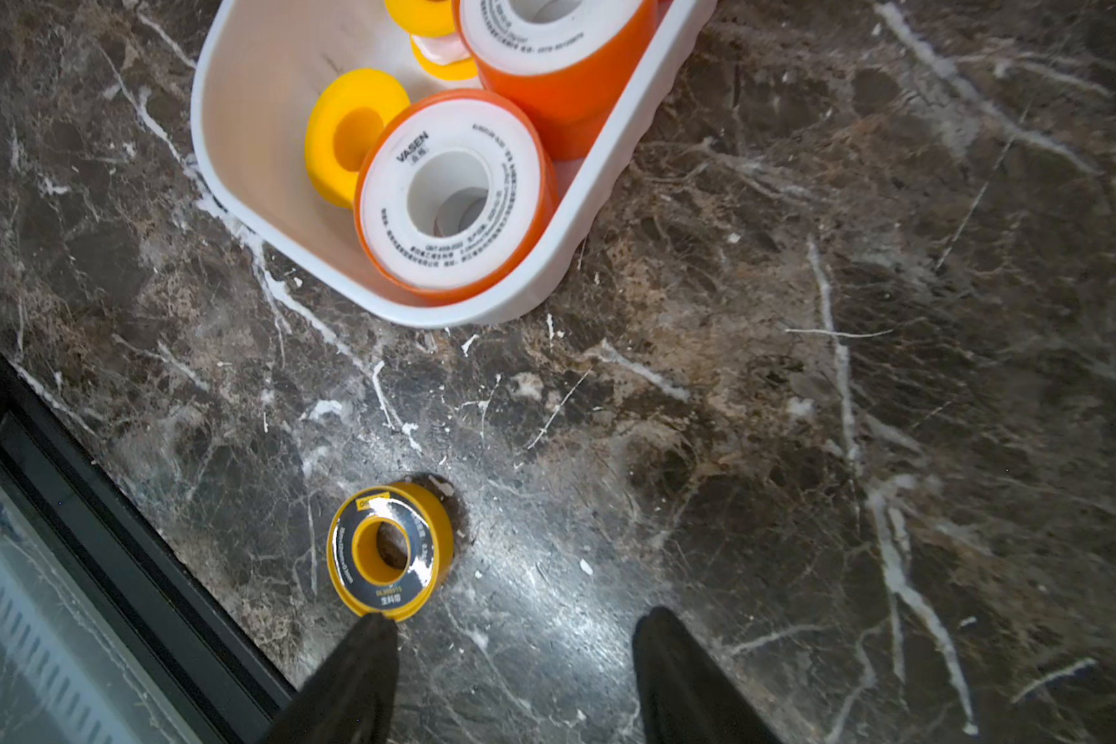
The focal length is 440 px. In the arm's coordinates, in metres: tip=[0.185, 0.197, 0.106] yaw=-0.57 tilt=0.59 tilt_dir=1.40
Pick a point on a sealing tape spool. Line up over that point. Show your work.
Sealing tape spool: at (441, 205)
Going straight down, the gripper lands at: (572, 527)
Gap right in the image ≈ -0.047 m
Gap up in the image ≈ 0.123 m
Image right, in the arm's axes = (cos(yaw), sin(yaw)) = (cos(-0.57), sin(-0.57)) = (0.842, -0.540)
Image up, in the arm's axes = (-sin(yaw), cos(yaw)) = (0.540, 0.842)
Move = gap right * image right + gap up * image up = -0.047 * (0.842, -0.540) + 0.123 * (0.540, 0.842) = (0.027, 0.129) m
New position = tip + move = (0.185, 0.197) + (0.027, 0.129) = (0.212, 0.326) m
Length of the move = sqrt(0.027^2 + 0.129^2) = 0.132 m
Lined up before the move (within 0.02 m)? 0.132 >= 0.02, so no
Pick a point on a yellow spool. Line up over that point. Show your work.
Yellow spool: at (363, 101)
Going straight down, the gripper lands at: (572, 527)
Gap right in the image ≈ -0.089 m
Gap up in the image ≈ 0.176 m
Image right, in the arm's axes = (cos(yaw), sin(yaw)) = (cos(-0.57), sin(-0.57)) = (0.842, -0.540)
Image up, in the arm's axes = (-sin(yaw), cos(yaw)) = (0.540, 0.842)
Move = gap right * image right + gap up * image up = -0.089 * (0.842, -0.540) + 0.176 * (0.540, 0.842) = (0.020, 0.196) m
New position = tip + move = (0.185, 0.197) + (0.020, 0.196) = (0.205, 0.393) m
Length of the move = sqrt(0.020^2 + 0.196^2) = 0.197 m
Lined up before the move (within 0.02 m)? 0.197 >= 0.02, so no
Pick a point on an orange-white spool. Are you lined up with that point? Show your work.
Orange-white spool: at (557, 55)
Going straight down, the gripper lands at: (572, 527)
Gap right in the image ≈ 0.002 m
Gap up in the image ≈ 0.156 m
Image right, in the arm's axes = (cos(yaw), sin(yaw)) = (cos(-0.57), sin(-0.57)) = (0.842, -0.540)
Image up, in the arm's axes = (-sin(yaw), cos(yaw)) = (0.540, 0.842)
Move = gap right * image right + gap up * image up = 0.002 * (0.842, -0.540) + 0.156 * (0.540, 0.842) = (0.086, 0.130) m
New position = tip + move = (0.185, 0.197) + (0.086, 0.130) = (0.271, 0.327) m
Length of the move = sqrt(0.086^2 + 0.130^2) = 0.156 m
Lined up (within 0.02 m)? 0.156 >= 0.02, so no
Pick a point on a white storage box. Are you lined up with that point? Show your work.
White storage box: at (278, 50)
Going straight down, the gripper lands at: (572, 527)
Gap right in the image ≈ -0.119 m
Gap up in the image ≈ 0.190 m
Image right, in the arm's axes = (cos(yaw), sin(yaw)) = (cos(-0.57), sin(-0.57)) = (0.842, -0.540)
Image up, in the arm's axes = (-sin(yaw), cos(yaw)) = (0.540, 0.842)
Move = gap right * image right + gap up * image up = -0.119 * (0.842, -0.540) + 0.190 * (0.540, 0.842) = (0.002, 0.224) m
New position = tip + move = (0.185, 0.197) + (0.002, 0.224) = (0.187, 0.421) m
Length of the move = sqrt(0.002^2 + 0.224^2) = 0.224 m
Lined up (within 0.02 m)? 0.224 >= 0.02, so no
